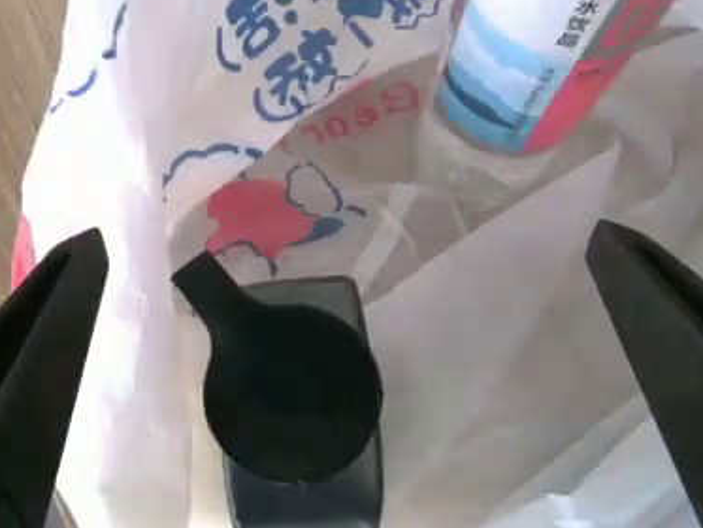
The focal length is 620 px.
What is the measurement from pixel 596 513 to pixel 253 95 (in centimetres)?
18.1

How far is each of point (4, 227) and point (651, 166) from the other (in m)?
0.278

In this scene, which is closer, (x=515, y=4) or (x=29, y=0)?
(x=515, y=4)

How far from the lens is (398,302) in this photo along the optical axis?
24.5 centimetres

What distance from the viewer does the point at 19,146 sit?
0.902ft

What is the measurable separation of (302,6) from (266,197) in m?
0.078

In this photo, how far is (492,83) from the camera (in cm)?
19.7

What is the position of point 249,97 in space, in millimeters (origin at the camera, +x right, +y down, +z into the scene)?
(-40, -64, 235)

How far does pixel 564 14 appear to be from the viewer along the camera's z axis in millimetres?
161

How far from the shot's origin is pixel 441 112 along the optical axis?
0.762 feet

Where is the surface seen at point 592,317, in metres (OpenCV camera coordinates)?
(0.092, 0.021, 0.246)

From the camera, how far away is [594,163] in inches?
10.38

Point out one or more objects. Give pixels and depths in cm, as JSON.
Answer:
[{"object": "round black cap", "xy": [289, 410], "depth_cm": 8.7}]

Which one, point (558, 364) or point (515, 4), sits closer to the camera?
point (515, 4)

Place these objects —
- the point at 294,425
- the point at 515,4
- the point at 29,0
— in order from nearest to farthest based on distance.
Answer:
1. the point at 294,425
2. the point at 515,4
3. the point at 29,0

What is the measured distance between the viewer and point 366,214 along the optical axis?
0.265 metres

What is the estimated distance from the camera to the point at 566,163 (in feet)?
0.868
